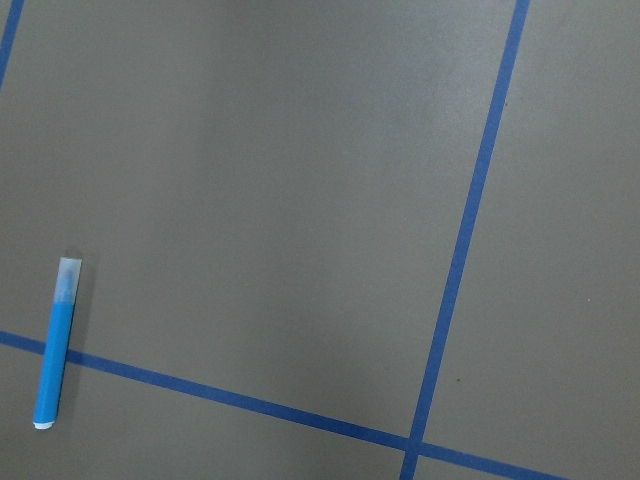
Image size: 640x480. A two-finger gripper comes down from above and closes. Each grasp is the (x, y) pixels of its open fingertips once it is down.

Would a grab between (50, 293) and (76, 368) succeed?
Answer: No

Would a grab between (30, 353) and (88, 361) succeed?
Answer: Yes

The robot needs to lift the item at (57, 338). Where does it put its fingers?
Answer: [[40, 338], [83, 344]]

